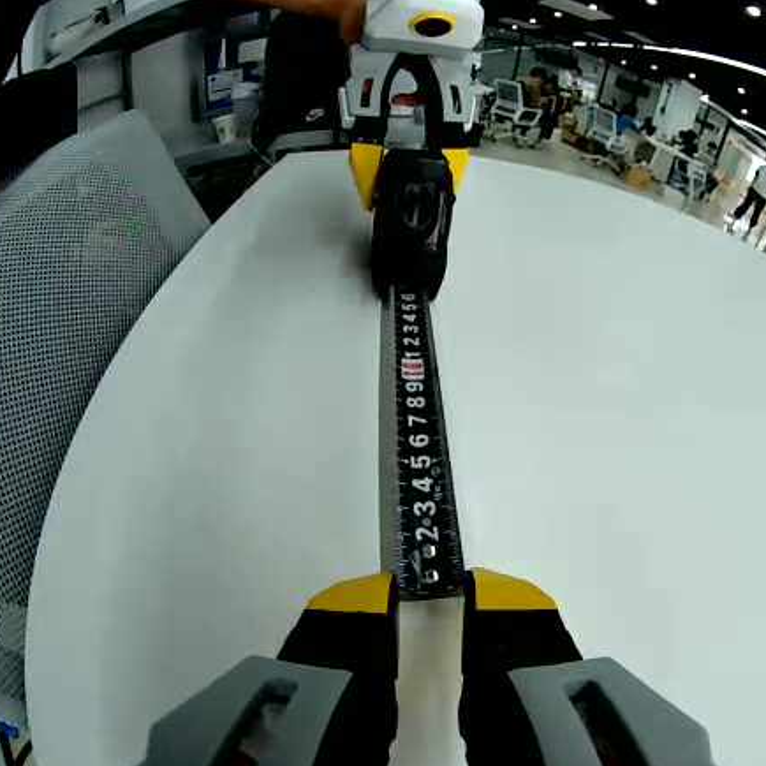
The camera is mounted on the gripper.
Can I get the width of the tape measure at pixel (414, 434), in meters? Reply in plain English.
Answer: The width across the tape measure at pixel (414, 434) works out to 0.026 m.
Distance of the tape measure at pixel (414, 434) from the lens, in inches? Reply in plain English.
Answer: The tape measure at pixel (414, 434) is at a depth of 6.1 in.
